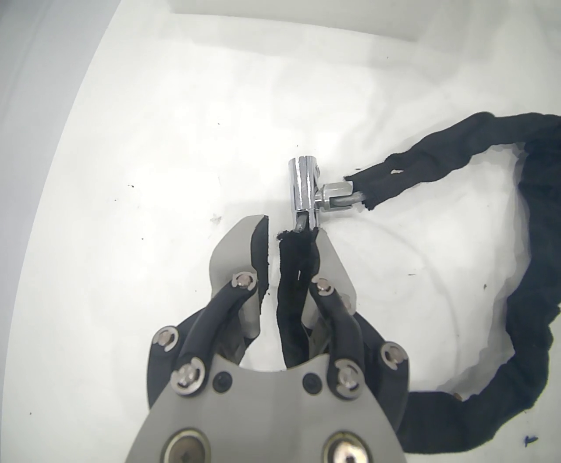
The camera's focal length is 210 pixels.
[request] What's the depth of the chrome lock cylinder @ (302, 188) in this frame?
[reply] About 0.128 m from the camera.
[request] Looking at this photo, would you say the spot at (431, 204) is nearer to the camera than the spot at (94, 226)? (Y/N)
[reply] Y
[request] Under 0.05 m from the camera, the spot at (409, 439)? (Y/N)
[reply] N
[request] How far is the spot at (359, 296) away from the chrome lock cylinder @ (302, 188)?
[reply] 0.081 m
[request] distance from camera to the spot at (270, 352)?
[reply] Around 0.149 m.
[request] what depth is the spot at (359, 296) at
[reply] 0.138 m from the camera.
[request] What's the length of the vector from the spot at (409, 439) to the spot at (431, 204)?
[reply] About 0.143 m.
